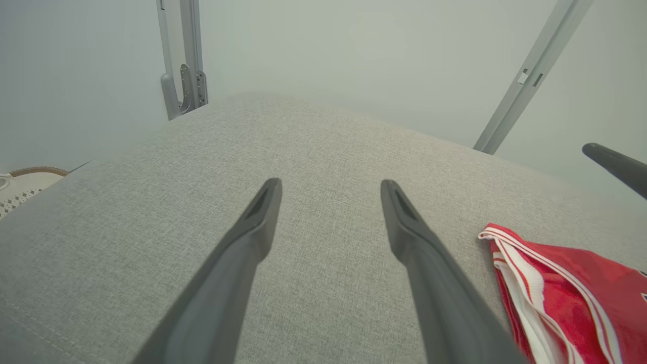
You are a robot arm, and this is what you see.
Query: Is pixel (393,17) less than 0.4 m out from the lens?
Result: no
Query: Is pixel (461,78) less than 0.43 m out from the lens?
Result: no
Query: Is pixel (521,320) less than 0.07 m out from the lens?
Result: no
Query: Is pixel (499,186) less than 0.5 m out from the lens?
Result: yes
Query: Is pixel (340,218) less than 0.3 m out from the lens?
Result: yes
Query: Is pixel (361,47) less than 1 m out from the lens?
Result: yes
